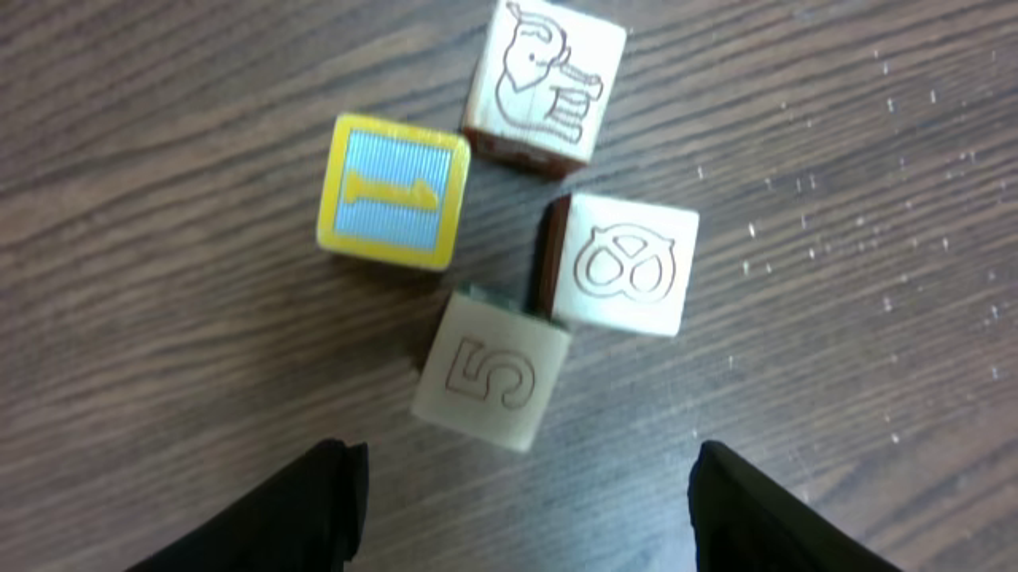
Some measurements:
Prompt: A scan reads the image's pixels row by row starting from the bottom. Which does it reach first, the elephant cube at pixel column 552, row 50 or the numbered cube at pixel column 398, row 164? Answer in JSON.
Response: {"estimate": "the numbered cube"}

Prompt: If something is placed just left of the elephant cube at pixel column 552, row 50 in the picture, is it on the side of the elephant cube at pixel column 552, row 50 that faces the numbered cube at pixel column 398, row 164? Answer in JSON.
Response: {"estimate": "yes"}

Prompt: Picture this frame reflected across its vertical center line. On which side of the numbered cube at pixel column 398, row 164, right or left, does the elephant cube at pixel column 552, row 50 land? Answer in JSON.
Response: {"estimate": "left"}

